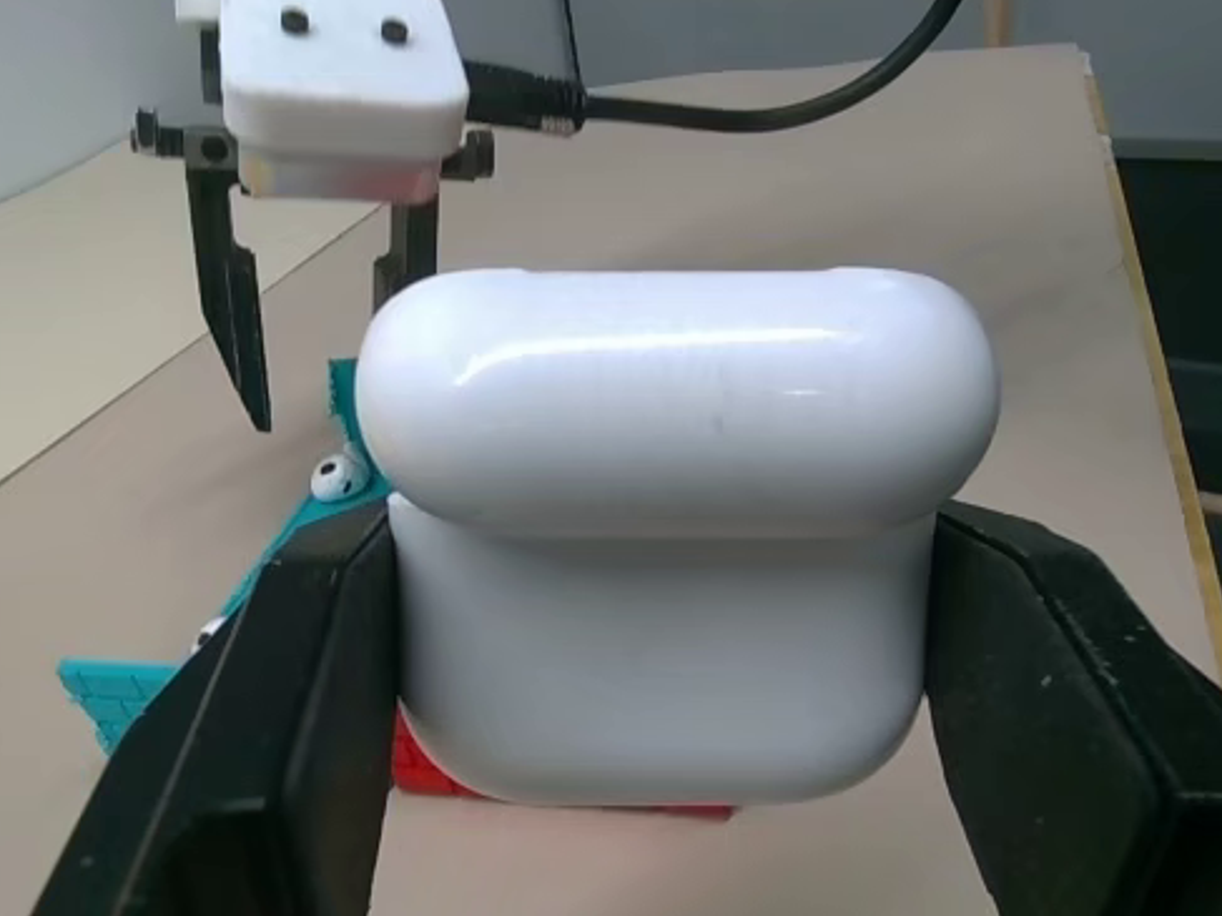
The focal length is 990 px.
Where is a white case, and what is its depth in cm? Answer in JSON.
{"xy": [673, 530], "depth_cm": 7.8}
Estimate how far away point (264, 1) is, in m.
0.187
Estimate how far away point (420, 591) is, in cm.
8.8
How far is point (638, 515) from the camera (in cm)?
7.6
